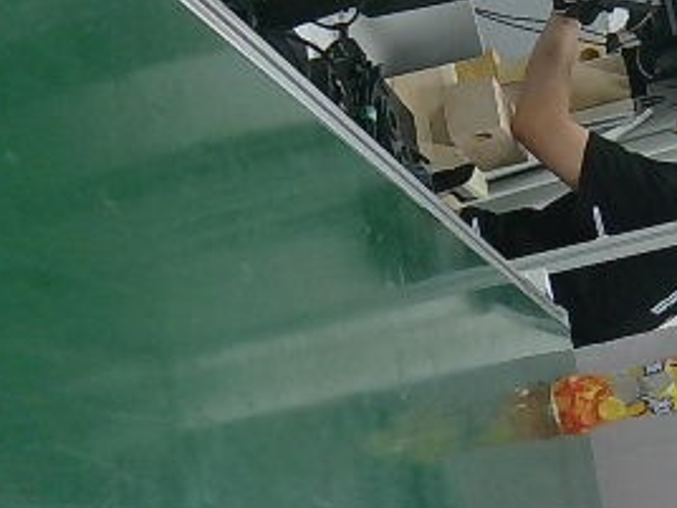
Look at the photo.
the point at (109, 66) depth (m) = 0.46
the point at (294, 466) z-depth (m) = 0.53
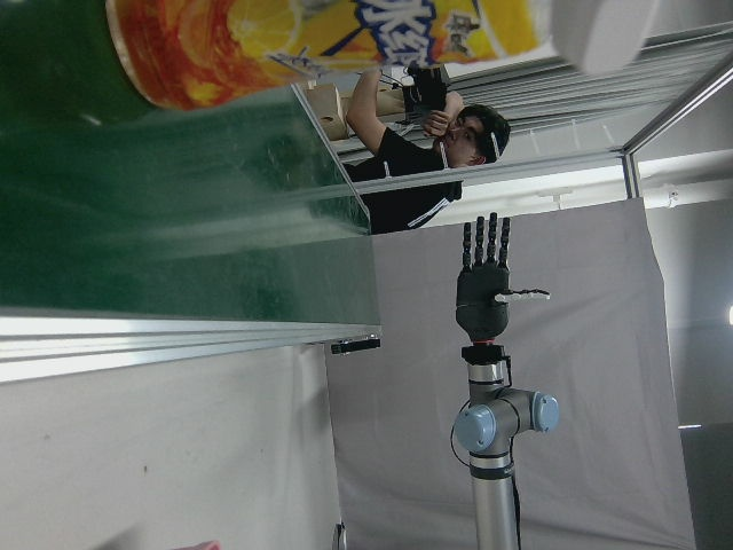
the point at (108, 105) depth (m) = 0.21
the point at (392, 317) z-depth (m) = 1.48
